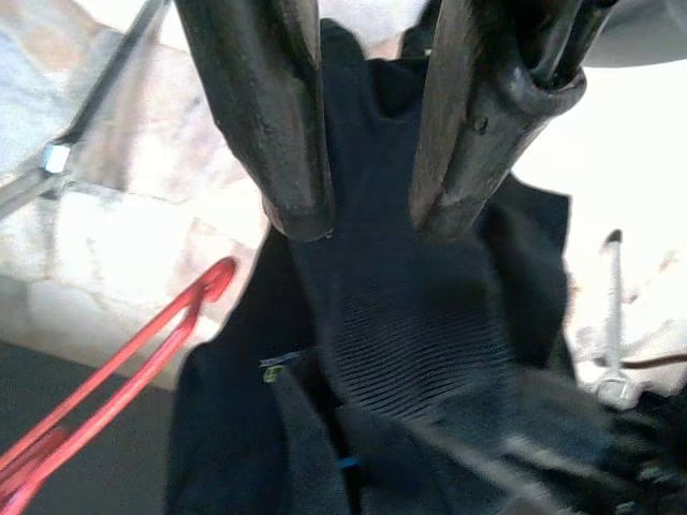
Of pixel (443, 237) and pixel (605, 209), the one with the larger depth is pixel (605, 209).
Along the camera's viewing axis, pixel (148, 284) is 1027 mm out.
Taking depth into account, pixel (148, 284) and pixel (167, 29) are 566 mm apart.
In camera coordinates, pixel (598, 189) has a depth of 868 mm.
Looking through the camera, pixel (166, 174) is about 919 mm away.
